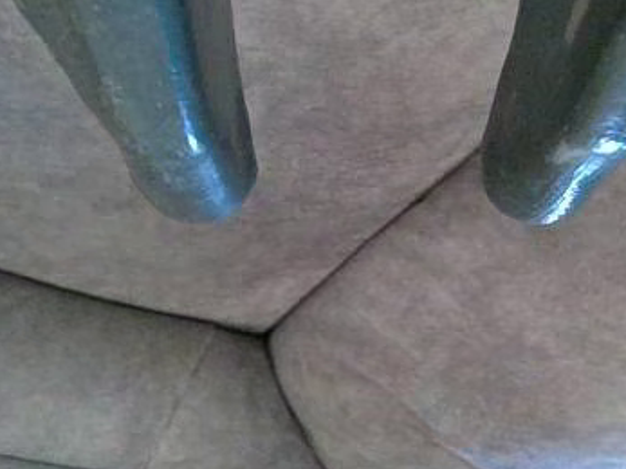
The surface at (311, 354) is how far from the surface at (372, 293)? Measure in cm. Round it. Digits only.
9
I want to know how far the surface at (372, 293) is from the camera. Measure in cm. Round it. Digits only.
50
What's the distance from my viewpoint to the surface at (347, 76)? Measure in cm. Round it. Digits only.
38
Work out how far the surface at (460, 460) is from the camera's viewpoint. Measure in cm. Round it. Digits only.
52
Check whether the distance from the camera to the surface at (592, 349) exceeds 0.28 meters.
yep
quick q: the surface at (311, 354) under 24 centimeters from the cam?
nope
